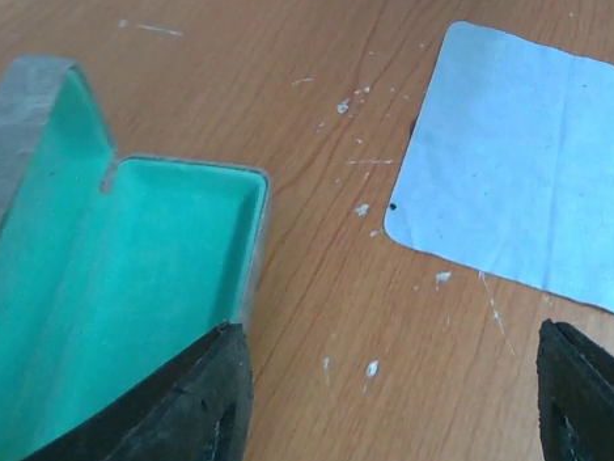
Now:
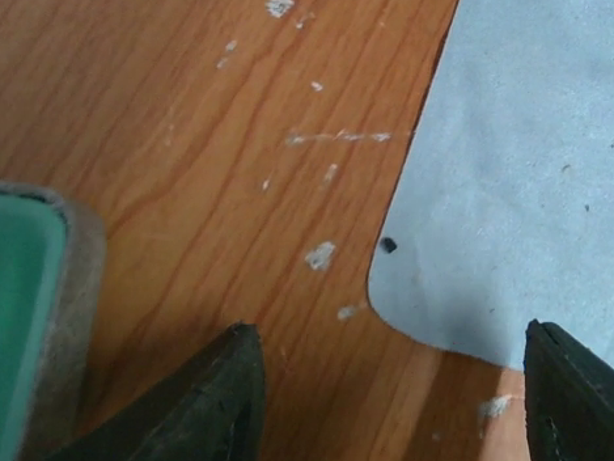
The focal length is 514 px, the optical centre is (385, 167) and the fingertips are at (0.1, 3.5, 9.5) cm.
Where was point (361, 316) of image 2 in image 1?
[381, 235]
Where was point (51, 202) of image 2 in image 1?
[261, 173]
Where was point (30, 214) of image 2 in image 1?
[253, 178]
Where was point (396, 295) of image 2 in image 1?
[396, 227]
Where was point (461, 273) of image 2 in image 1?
[426, 219]
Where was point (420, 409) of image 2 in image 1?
[409, 275]
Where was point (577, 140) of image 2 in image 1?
[480, 164]
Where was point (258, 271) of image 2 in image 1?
[334, 216]
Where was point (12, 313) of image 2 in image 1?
[240, 222]
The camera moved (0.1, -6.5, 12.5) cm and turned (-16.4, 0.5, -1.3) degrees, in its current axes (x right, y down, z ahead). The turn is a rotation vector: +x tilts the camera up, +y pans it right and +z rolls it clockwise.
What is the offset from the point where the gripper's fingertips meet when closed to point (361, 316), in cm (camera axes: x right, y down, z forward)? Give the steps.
Same point in image 1: (381, 235)
Lens distortion: small
Corrected for the turn = (381, 235) rotated by (16.4, -0.5, 1.3) degrees = (377, 87)
Shift in y = 87 - 316 = -229 px
Pixels from centre = 87 - 167 = -80 px
Depth = (focal length * move down - pixels from centre * move ahead) / shift = (514 * (-6.5) - (-80) * 12.5) / (-229) = (-3341 - (-1000)) / (-229) = -2341 / (-229) = 10.2 cm
Right of the camera = (x - centre x) * depth / focal length = (361 - 385) * 10.2 / 514 = -0.5 cm
Down from the camera = (y - centre y) * depth / focal length = (316 - 167) * 10.2 / 514 = 3.0 cm
From the fingertips = (right, down, depth) - fingertips = (-0.5, 3.0, 10.2) - (0.1, 3.5, 9.5) = (-0.6, -0.5, 0.7) cm
Between the fingers? maybe
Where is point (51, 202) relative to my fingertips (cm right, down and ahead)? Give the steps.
Same point in image 1: (261, 173)
Lens distortion: small
Corrected for the turn = (261, 173) rotated by (16.4, -0.5, 1.3) degrees = (253, 19)
Shift in x = 253 - 51 = 202 px
Pixels from centre = 253 - 385 = -132 px
Depth = (focal length * move right - pixels from centre * move ahead) / shift = (514 * 0.1 - (-132) * 12.5) / 202 = (51.4 - (-1650)) / 202 = 1701.4 / 202 = 8.4 cm
Right of the camera = (x - centre x) * depth / focal length = (51 - 385) * 8.4 / 514 = -5.5 cm
Down from the camera = (y - centre y) * depth / focal length = (202 - 167) * 8.4 / 514 = 0.6 cm
From the fingertips = (right, down, depth) - fingertips = (-5.5, 0.6, 8.4) - (0.1, 3.5, 9.5) = (-5.6, -2.9, -1.1) cm
Between the fingers? no
